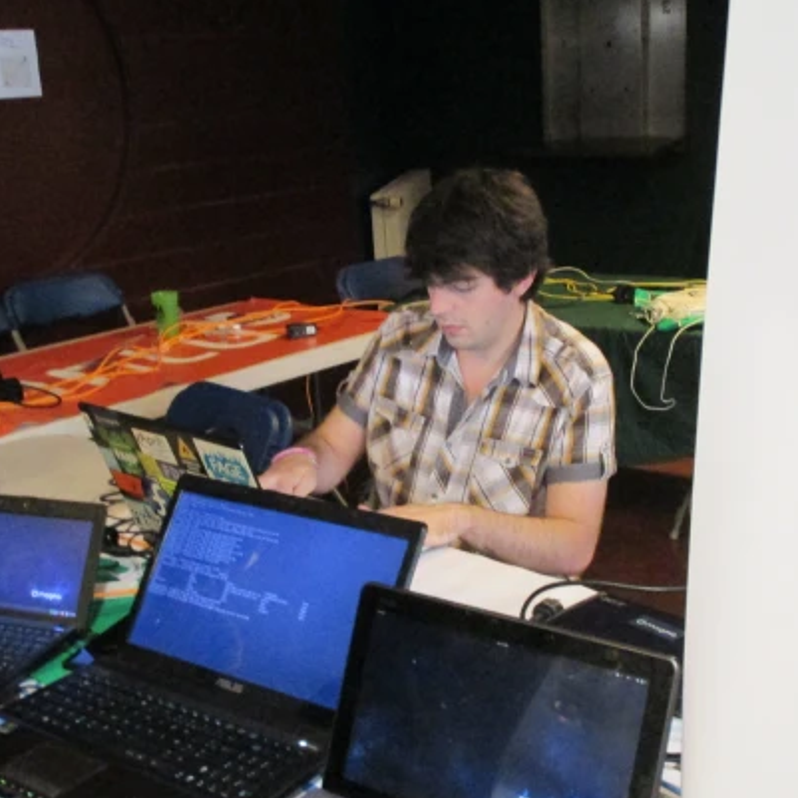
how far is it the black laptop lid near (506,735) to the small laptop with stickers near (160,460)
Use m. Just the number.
0.795
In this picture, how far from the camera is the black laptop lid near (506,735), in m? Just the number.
1.404
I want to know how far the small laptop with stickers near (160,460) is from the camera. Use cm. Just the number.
204.9
